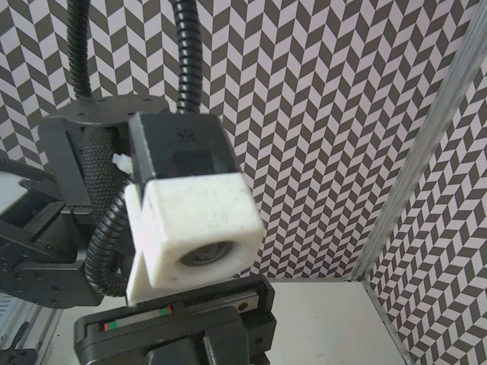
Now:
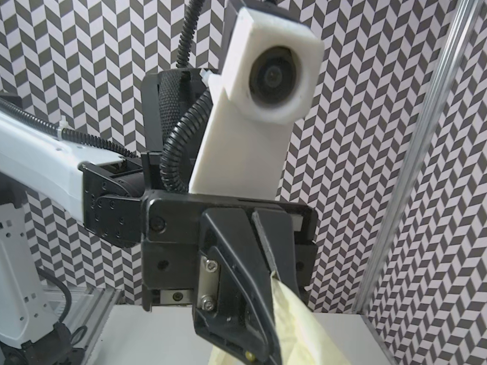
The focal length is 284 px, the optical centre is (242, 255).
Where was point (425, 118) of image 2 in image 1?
[479, 30]
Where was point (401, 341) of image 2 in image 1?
[408, 316]
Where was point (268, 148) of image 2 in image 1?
moved
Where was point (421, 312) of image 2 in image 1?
[436, 290]
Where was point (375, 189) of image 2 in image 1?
[395, 133]
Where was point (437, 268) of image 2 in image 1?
[464, 241]
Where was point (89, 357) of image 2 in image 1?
[43, 359]
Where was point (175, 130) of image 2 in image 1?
moved
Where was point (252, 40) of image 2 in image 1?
moved
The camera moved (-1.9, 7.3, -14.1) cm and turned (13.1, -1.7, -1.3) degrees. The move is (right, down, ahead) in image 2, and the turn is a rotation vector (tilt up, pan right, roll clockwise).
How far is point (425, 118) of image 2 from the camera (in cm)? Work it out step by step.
Match in image 1: (479, 30)
Lens distortion: small, but non-square pixels can throw off triangulation
Estimated depth ≈ 64.2 cm
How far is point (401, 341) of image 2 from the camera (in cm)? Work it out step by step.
Match in image 1: (408, 316)
Lens distortion: small, but non-square pixels can throw off triangulation
Estimated depth ≈ 71.5 cm
